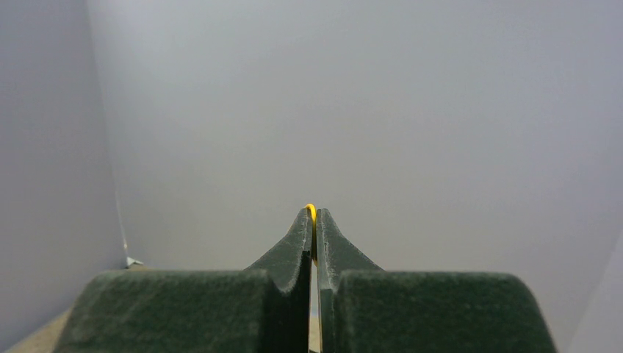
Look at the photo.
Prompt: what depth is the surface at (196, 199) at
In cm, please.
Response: 84.2

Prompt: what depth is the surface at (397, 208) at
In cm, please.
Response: 67.3

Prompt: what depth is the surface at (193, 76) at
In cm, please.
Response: 72.1

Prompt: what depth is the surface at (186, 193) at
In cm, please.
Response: 84.6

